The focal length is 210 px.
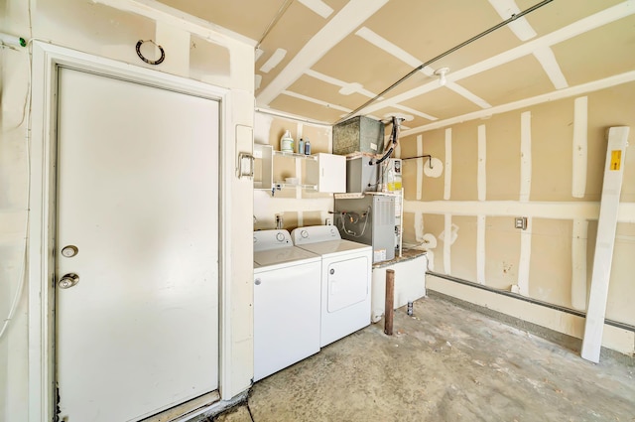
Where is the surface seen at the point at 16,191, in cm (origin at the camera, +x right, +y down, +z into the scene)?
(-143, -9, 99)

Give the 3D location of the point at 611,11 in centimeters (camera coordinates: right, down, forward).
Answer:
(175, -118, 124)

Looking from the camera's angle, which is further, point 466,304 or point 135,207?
point 466,304

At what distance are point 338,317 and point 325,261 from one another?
0.64 metres

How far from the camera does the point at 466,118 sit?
112 inches

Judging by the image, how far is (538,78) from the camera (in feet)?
6.39

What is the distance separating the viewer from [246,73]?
1.50 m

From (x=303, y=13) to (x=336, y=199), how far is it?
7.25ft

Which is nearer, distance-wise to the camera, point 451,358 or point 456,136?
point 451,358

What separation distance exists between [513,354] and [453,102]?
2.74 meters

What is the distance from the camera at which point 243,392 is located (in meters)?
1.55

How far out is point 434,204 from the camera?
3.27 m

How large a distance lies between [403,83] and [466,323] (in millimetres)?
2859

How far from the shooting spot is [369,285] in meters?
2.42

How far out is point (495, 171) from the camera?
2674mm

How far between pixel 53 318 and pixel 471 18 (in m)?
2.94

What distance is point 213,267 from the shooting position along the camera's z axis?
150 centimetres

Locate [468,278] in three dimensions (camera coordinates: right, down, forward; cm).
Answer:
(210, 94, 290)

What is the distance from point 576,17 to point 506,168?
1.65 m

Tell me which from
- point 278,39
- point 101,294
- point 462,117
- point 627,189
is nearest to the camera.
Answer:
point 101,294

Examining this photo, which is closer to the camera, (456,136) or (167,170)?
(167,170)

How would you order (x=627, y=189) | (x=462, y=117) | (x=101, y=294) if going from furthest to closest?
1. (x=462, y=117)
2. (x=627, y=189)
3. (x=101, y=294)

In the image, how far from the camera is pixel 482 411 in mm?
1487
